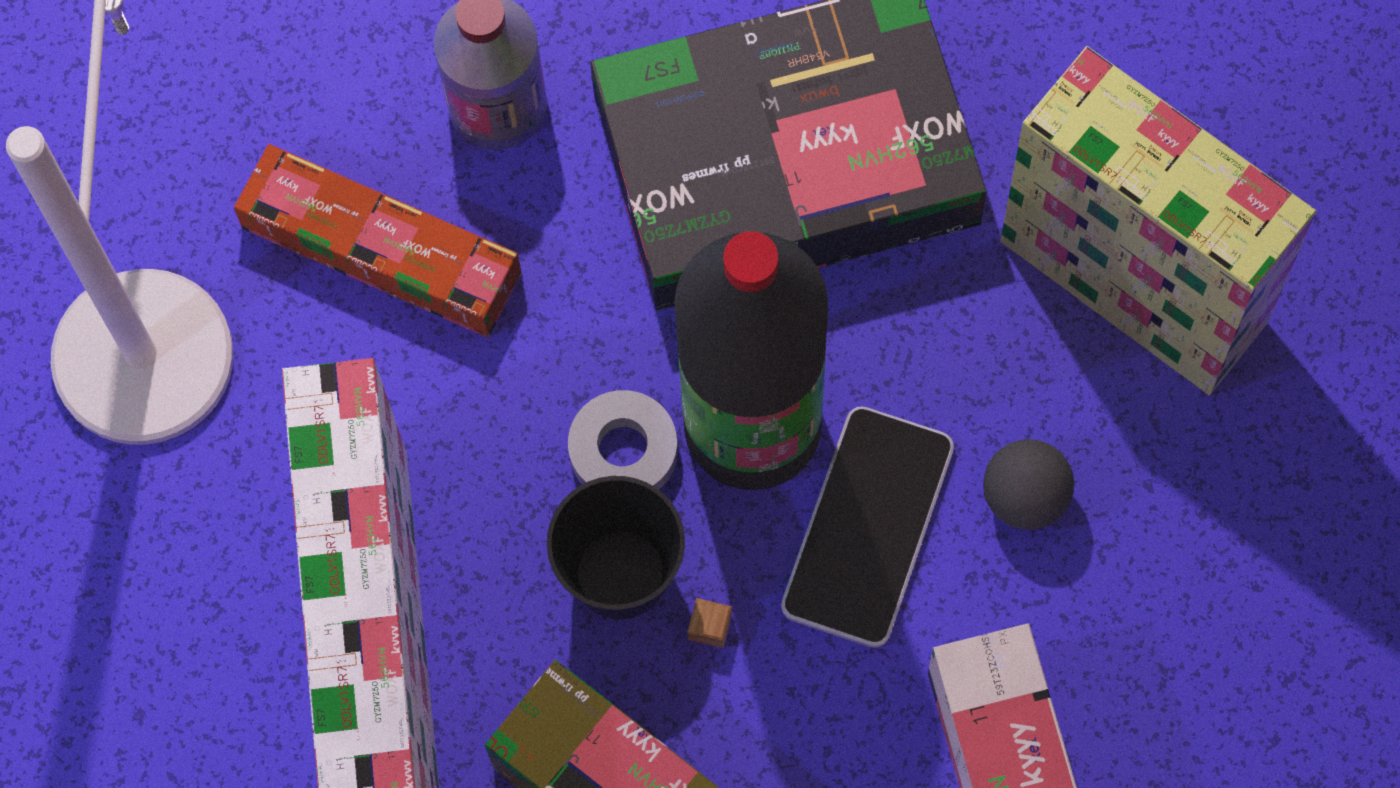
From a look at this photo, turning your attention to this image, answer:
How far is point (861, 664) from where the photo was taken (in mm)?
2122

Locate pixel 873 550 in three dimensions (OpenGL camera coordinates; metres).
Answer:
(0.109, -0.098, -2.135)

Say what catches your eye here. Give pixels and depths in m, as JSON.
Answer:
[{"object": "bolt", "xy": [117, 15], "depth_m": 2.051}, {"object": "cup", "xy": [616, 545], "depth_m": 2.144}]

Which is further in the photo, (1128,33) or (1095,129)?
(1128,33)

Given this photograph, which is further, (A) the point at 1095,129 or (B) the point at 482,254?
(B) the point at 482,254

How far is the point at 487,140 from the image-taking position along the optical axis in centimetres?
221.6

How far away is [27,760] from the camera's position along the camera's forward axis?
2113 millimetres

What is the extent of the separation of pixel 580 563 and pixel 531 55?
32.1 centimetres

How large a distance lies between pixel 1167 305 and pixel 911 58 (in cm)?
23.7

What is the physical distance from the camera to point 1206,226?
198.9cm

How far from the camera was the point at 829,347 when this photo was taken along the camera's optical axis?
7.170 ft

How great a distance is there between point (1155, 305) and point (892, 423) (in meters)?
0.184

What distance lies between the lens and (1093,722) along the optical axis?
82.99 inches

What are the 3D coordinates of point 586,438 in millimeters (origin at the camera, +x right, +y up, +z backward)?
(-72, -28, -2150)

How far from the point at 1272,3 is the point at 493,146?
0.523 m

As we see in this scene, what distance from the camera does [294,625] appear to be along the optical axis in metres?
2.136

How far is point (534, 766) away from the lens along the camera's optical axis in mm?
2032

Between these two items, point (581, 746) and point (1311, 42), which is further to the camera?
point (1311, 42)
